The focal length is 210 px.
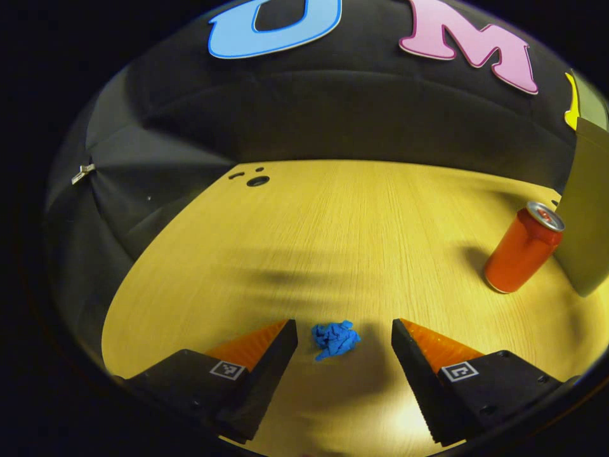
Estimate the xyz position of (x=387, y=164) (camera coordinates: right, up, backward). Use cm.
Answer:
(20.9, 19.5, -47.5)

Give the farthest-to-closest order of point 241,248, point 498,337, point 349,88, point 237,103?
point 237,103, point 349,88, point 241,248, point 498,337

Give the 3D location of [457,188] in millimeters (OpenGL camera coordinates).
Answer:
(341, 111, -359)

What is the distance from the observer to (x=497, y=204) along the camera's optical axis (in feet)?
0.977

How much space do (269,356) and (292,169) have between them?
475 millimetres

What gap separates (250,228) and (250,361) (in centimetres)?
25.1

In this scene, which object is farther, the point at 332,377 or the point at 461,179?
the point at 461,179

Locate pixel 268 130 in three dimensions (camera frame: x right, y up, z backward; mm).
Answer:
(-98, 269, -440)

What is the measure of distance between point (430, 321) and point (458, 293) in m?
0.058

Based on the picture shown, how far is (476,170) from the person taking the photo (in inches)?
15.10

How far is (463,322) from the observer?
143mm

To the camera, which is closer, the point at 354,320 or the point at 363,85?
the point at 354,320

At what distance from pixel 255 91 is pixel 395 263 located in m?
0.473

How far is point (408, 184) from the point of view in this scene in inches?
15.03

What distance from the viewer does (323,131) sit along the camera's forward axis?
0.422 meters

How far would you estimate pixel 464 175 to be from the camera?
0.411m

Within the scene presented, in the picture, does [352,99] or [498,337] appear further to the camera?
[352,99]

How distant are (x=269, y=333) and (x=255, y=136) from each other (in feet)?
1.615

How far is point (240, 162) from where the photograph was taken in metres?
0.551

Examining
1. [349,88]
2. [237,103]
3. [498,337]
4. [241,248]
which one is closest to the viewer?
[498,337]

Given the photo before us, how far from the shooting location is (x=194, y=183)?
54.6cm

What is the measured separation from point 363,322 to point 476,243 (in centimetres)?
22.6

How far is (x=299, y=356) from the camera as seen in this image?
0.504ft
